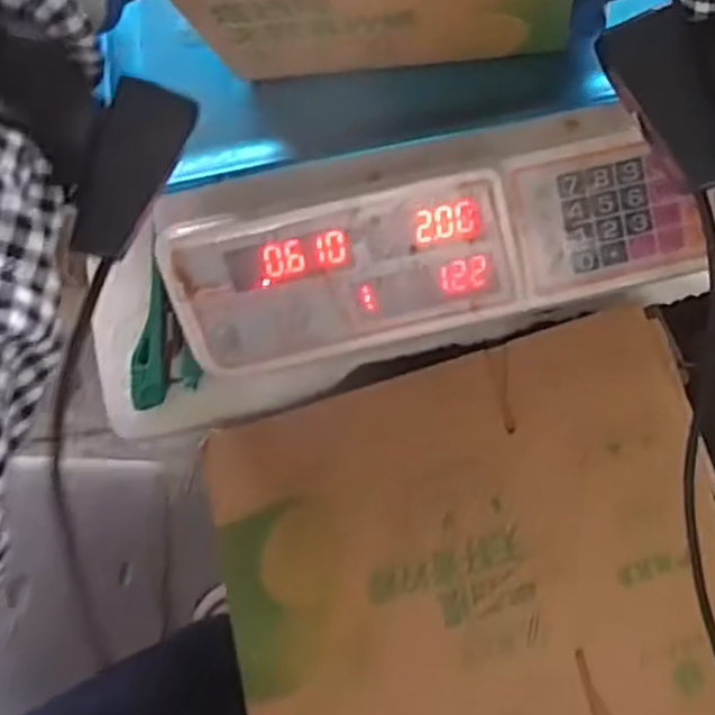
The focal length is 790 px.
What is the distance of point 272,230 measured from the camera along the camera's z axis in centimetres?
44.8

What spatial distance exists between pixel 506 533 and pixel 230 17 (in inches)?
12.02

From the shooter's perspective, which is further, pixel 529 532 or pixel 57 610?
pixel 57 610

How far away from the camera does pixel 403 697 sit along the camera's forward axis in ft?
1.49

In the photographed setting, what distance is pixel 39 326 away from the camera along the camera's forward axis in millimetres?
274

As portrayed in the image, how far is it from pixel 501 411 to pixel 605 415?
0.06 m

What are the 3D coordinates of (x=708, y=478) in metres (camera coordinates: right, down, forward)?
(0.200, 0.069, 0.433)

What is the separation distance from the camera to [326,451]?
1.577ft

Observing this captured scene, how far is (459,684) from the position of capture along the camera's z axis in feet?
1.46

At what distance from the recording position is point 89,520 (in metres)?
0.70

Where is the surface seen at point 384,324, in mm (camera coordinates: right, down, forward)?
(18, -21, 466)

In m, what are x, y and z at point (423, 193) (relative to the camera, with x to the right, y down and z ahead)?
(0.038, -0.091, 0.427)

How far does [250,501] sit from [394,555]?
0.09 meters

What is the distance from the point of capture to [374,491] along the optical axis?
0.47 m

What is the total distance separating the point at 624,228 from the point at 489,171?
88 mm

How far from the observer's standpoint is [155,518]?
0.79 metres

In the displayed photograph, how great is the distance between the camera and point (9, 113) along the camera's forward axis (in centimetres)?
28.1

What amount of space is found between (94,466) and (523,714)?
1.339 feet

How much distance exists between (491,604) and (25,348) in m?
0.28
